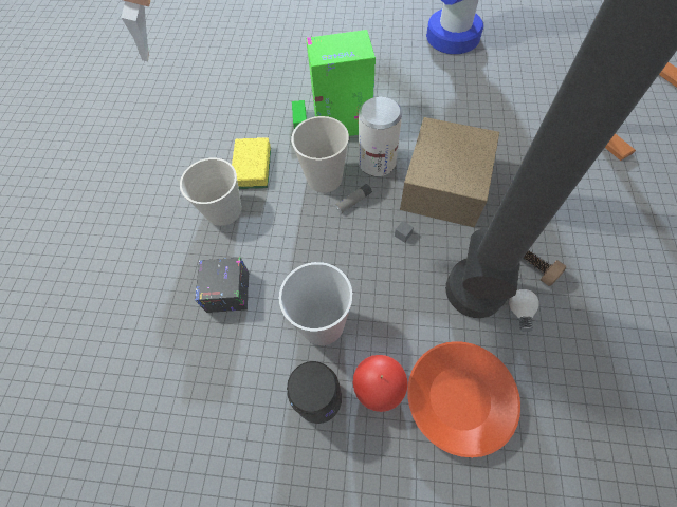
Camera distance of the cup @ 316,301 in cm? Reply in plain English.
Depth: 59.9 cm.
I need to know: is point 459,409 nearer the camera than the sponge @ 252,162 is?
Yep
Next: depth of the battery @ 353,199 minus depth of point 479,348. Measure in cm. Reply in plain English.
I'd say 12.4 cm.
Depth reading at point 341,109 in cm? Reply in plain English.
Depth: 70.3 cm.
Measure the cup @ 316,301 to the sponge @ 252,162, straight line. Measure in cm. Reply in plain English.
Looks like 27.8 cm.
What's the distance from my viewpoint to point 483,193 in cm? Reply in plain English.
60.3 cm from the camera.
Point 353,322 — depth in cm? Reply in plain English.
Depth: 60.0 cm.
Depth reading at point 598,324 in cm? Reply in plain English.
I'd say 58.5 cm.
